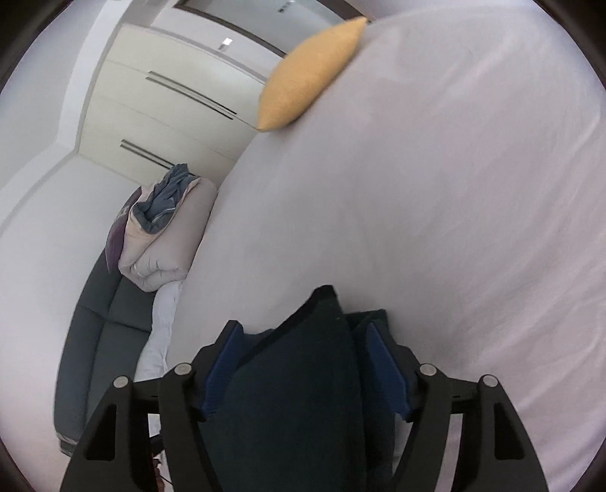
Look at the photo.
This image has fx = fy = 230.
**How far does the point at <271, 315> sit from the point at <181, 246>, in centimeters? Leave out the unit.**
95.4

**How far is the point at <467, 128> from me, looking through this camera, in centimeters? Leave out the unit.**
11.9

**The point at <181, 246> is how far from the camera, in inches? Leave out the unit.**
40.2

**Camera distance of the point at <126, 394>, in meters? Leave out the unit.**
0.052

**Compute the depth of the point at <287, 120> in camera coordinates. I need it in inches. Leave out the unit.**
19.0

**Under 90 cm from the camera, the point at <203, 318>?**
yes

